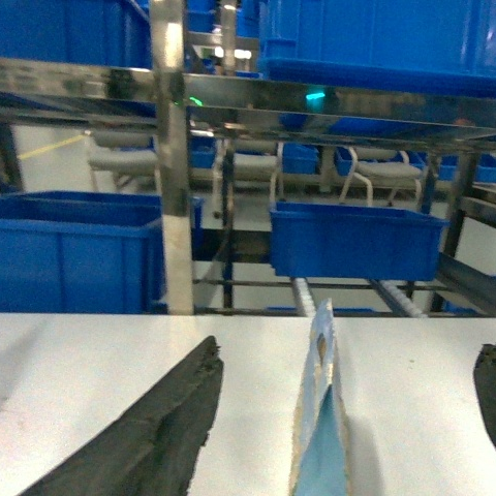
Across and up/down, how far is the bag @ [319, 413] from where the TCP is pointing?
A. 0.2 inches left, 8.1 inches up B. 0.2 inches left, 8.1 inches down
B
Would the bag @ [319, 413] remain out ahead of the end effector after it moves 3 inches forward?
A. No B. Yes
B
